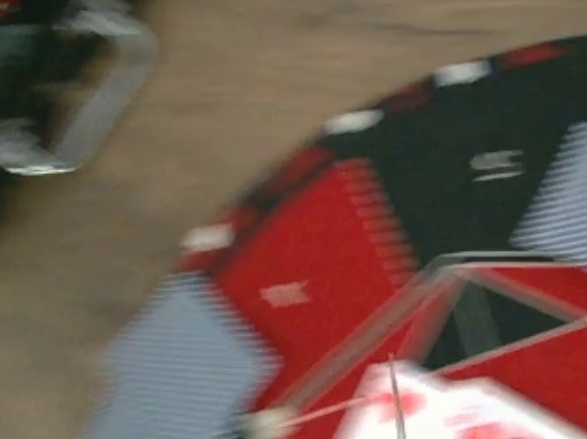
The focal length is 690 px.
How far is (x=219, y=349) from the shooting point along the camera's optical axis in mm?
328

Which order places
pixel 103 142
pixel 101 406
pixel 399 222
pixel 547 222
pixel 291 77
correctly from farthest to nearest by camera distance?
pixel 103 142
pixel 291 77
pixel 101 406
pixel 399 222
pixel 547 222

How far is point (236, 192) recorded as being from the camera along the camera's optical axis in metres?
0.373

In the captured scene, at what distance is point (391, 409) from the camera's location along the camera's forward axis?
0.283 metres

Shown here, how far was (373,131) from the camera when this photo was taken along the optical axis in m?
0.344

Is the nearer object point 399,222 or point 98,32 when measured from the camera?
point 399,222

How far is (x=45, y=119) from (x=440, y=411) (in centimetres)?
31.1

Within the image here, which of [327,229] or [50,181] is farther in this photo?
[50,181]

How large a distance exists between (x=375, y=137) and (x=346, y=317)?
0.091 m

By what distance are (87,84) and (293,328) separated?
0.231 meters

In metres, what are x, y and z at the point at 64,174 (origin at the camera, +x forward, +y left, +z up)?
(0.443, 0.135, 0.025)

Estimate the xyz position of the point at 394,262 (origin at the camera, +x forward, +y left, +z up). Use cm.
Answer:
(31.0, -4.6, -2.0)

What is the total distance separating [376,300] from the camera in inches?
12.10

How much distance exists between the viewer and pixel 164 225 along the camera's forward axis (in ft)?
1.276

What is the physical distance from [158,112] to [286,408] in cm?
20.0

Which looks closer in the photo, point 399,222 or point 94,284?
point 399,222

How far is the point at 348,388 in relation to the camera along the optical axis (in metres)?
0.297

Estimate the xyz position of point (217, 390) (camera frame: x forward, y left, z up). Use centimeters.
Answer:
(31.7, 3.4, -7.8)

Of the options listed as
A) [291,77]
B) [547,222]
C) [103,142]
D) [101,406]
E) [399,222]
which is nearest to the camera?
[547,222]

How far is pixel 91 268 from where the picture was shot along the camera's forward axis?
40.3 centimetres

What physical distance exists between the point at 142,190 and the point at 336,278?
140 mm

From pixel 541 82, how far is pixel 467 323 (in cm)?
11.6

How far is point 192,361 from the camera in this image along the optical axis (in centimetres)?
33.3
